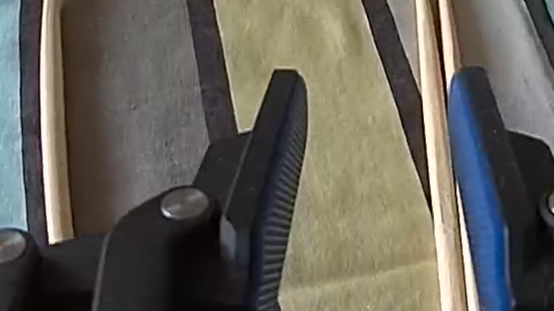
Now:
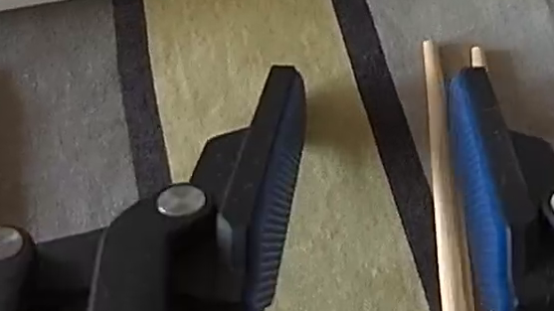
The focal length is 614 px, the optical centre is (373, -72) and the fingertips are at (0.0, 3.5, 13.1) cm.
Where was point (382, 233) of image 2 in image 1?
[376, 93]
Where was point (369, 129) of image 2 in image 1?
[367, 25]
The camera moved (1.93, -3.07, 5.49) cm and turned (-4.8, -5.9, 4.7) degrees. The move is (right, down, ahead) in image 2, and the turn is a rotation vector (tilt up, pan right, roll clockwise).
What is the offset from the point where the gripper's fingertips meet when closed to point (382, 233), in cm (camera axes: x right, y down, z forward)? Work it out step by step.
Same point in image 1: (376, 93)
Lens distortion: too large to triangulate
Depth ~ 11.2 cm
Right of the camera ~ 0.2 cm
Down from the camera ~ 6.1 cm
From the fingertips = (right, down, depth) - fingertips = (0.2, 6.1, 11.2) - (0.0, 3.5, 13.1) = (0.2, 2.6, -1.9) cm
Between the fingers? no
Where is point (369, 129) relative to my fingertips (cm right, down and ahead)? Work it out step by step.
Same point in image 1: (367, 25)
Lens distortion: small
Without the rotation = (367, 25) rotated by (4.8, 5.9, -4.7) degrees = (436, -29)
Parallax in y = -29 - 129 = -158 px
Pixels from centre = -29 - (-72) = 43 px
Depth = (focal length * move down - pixels from centre * move ahead) / parallax = (614 * (-3.07) - 43 * 5.49) / (-158) = (-1884.98 - 236.07) / (-158) = -2121.05 / (-158) = 13.4 cm
Right of the camera ~ -0.1 cm
Down from the camera ~ 4.6 cm
From the fingertips = (right, down, depth) - fingertips = (-0.1, 4.6, 13.4) - (0.0, 3.5, 13.1) = (-0.1, 1.1, 0.3) cm
Between the fingers? maybe
